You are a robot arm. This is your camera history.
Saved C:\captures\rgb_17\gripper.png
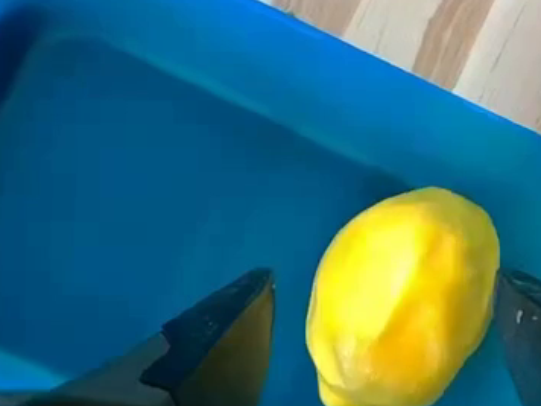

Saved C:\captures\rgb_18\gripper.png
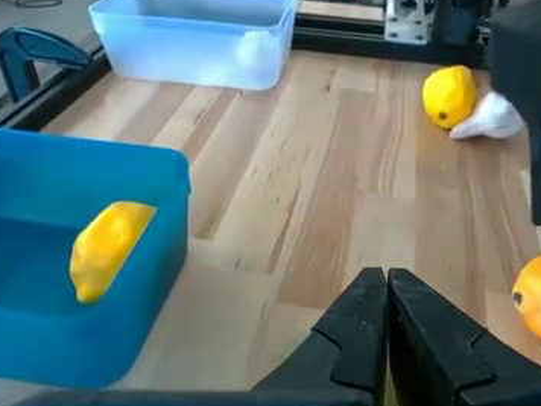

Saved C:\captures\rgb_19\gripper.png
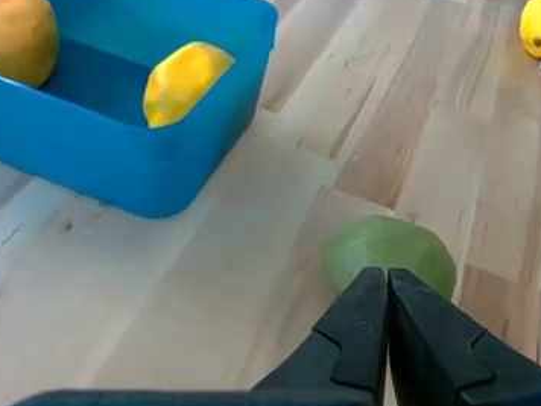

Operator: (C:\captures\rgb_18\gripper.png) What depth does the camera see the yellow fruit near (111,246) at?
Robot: 10.7 inches.
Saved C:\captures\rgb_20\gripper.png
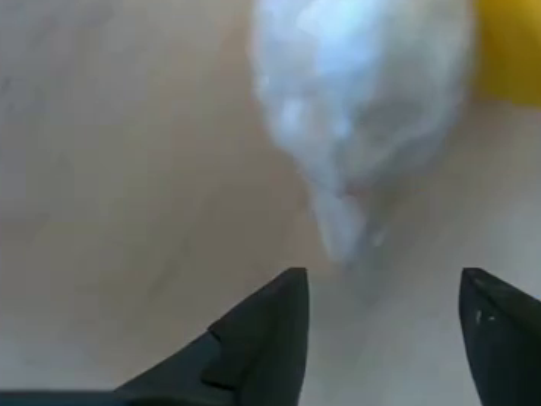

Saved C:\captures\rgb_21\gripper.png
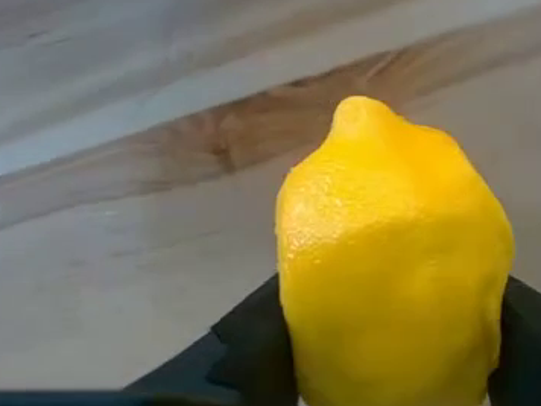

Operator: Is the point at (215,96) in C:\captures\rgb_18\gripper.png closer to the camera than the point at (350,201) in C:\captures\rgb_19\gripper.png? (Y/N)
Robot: N.
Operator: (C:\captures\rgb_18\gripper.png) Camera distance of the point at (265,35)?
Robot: 18.4 inches.
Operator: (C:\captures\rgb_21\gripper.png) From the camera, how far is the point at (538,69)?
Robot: 4.0 inches.
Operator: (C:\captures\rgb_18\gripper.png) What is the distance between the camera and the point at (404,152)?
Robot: 16.3 inches.
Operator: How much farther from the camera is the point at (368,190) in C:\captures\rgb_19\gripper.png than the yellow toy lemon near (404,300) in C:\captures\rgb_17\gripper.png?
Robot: 6.5 inches.
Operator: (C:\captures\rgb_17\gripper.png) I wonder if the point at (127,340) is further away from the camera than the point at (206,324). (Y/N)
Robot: Y.
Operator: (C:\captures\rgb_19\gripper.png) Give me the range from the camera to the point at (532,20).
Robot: 15.1 inches.
